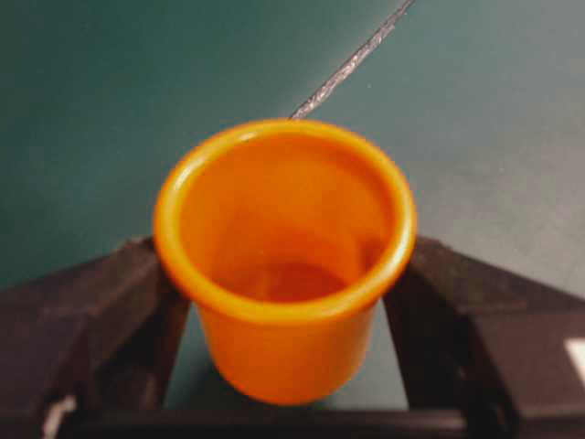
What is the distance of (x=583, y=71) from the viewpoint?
262mm

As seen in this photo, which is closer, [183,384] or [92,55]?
[183,384]

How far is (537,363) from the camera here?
72 millimetres

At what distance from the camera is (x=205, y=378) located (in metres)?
0.17

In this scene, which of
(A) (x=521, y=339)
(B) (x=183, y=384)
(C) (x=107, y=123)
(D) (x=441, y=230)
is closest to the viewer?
(A) (x=521, y=339)

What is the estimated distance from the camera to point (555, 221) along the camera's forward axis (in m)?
0.20

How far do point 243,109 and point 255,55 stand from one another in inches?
1.70

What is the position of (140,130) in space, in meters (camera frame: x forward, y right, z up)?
(0.245, -0.060, 0.036)

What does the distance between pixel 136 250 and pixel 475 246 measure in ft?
0.41

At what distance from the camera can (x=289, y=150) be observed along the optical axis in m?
0.14

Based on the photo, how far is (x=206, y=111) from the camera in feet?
0.83

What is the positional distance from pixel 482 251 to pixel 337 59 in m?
0.12

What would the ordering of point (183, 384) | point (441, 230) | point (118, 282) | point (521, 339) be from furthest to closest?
point (441, 230) → point (183, 384) → point (118, 282) → point (521, 339)

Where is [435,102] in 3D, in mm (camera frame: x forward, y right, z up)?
(251, 66, 48)

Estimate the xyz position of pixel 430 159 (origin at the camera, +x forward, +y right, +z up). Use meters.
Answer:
(0.227, 0.058, 0.022)

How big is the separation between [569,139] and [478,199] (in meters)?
0.05

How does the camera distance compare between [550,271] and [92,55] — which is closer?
[550,271]

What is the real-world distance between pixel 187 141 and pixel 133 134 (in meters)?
0.02

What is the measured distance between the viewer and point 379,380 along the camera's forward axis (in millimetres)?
166

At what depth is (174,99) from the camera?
0.26 metres

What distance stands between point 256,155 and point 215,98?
12.6 cm

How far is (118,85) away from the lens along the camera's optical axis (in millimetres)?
268

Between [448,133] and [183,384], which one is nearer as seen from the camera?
[183,384]
